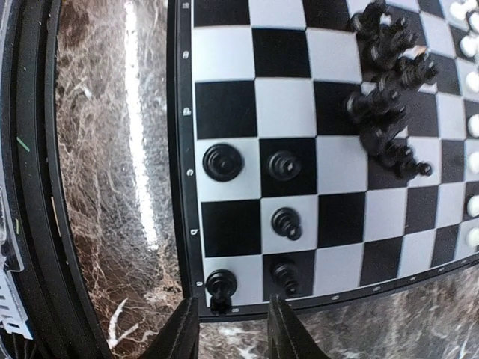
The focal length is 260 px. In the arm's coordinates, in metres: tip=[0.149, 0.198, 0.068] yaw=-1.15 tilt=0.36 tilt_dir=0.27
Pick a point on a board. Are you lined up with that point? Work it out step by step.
Board: at (268, 69)
Going straight down, the gripper lands at: (229, 266)
Gap right in the image ≈ 0.021 m
Gap up in the image ≈ 0.107 m
Image right, in the arm's axes = (cos(yaw), sin(yaw)) = (cos(-1.15), sin(-1.15)) = (0.408, -0.913)
Image up, in the arm's axes = (-sin(yaw), cos(yaw)) = (0.913, 0.408)
Move = gap right * image right + gap up * image up = 0.021 * (0.408, -0.913) + 0.107 * (0.913, 0.408) = (0.106, 0.024) m
New position = tip + move = (0.149, 0.198) + (0.106, 0.024) = (0.255, 0.222) m
Distance to move = sqrt(0.106^2 + 0.024^2) = 0.109 m
Lined up (within 0.02 m)? 0.109 >= 0.02, so no
